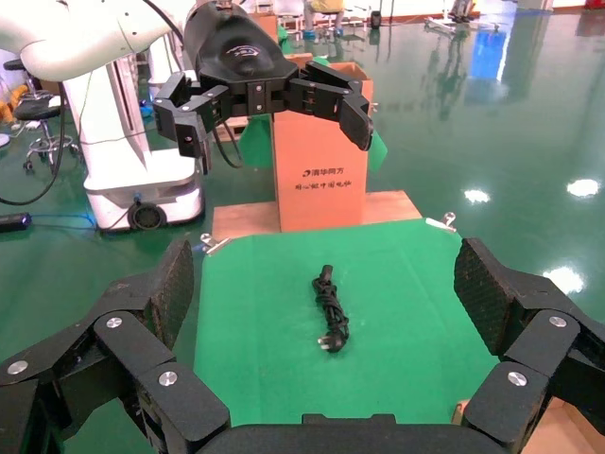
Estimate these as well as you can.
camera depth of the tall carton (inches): 36
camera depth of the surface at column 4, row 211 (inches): 44
